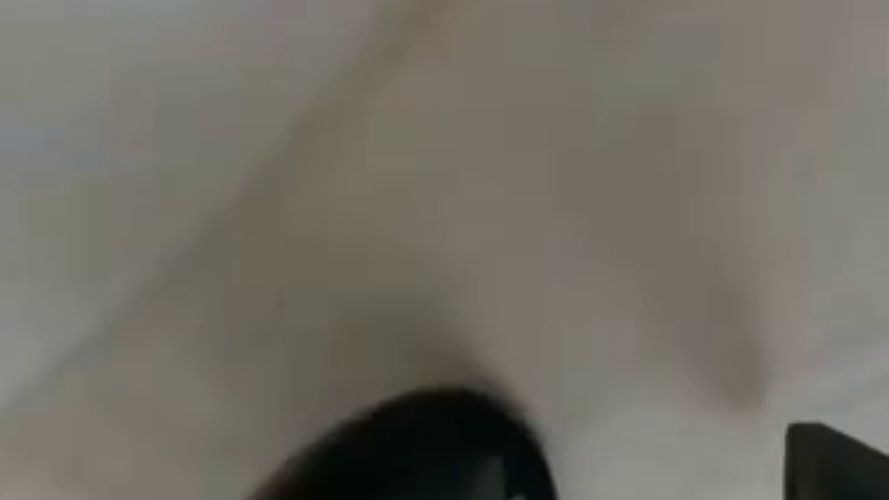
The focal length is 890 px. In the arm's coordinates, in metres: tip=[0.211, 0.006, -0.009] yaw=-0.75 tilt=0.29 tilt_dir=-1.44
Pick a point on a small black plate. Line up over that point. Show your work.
Small black plate: pixel (395, 438)
Going straight down, the gripper lands at: (623, 429)
Offset right in the image ≈ -0.029 m
Offset up in the image ≈ 0.005 m
Image right, in the arm's axes = (cos(yaw), sin(yaw)) = (cos(-0.75), sin(-0.75)) = (0.732, -0.682)
Image up, in the arm's axes = (-sin(yaw), cos(yaw)) = (0.682, 0.732)
Move = offset right × image right + offset up × image up = -0.029 × (0.732, -0.682) + 0.005 × (0.682, 0.732) = (-0.018, 0.023) m
Goal = tip + move = (0.211, 0.006) + (-0.018, 0.023) = (0.193, 0.029) m
Length of the move = √((-0.018)² + 0.023²) = 0.029 m
Lined up before moving (within 0.02 m)? 0.029 ≥ 0.02, so no
